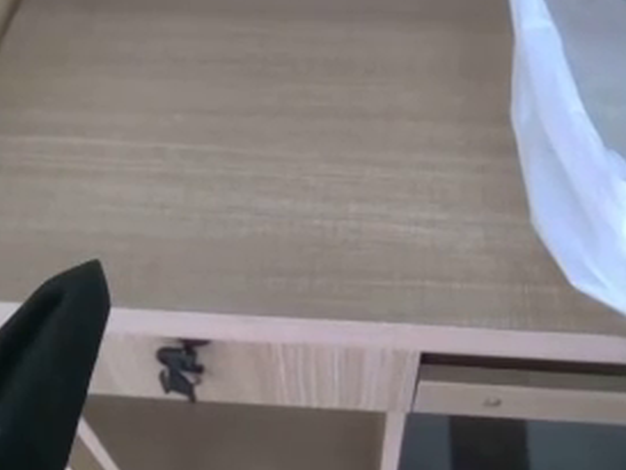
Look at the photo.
<question>Which one is less deep in the scene, the spot at pixel (136, 278) or the spot at pixel (108, 1)?</question>
<answer>Between the spot at pixel (136, 278) and the spot at pixel (108, 1), the one more in the foreground is the spot at pixel (136, 278).</answer>
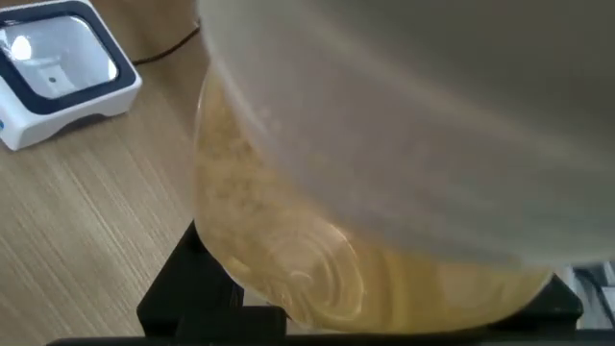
<question>Which one is less deep in the scene, the spot at pixel (30, 38) or the spot at pixel (87, 128)?</question>
<answer>Between the spot at pixel (30, 38) and the spot at pixel (87, 128), the one more in the foreground is the spot at pixel (30, 38).</answer>
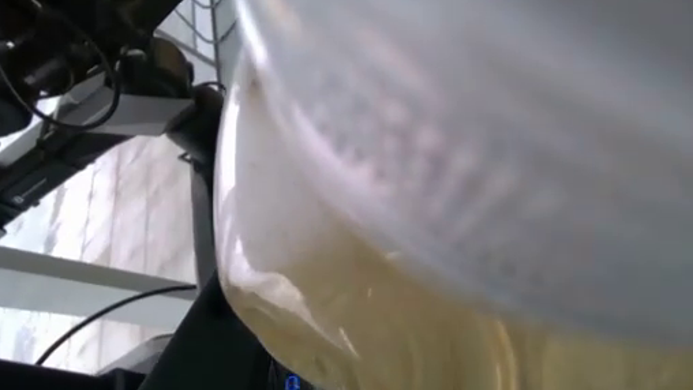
<question>Which one is less deep in the scene, the spot at pixel (37, 386) or the spot at pixel (37, 164)?</question>
<answer>Between the spot at pixel (37, 386) and the spot at pixel (37, 164), the one more in the foreground is the spot at pixel (37, 386).</answer>
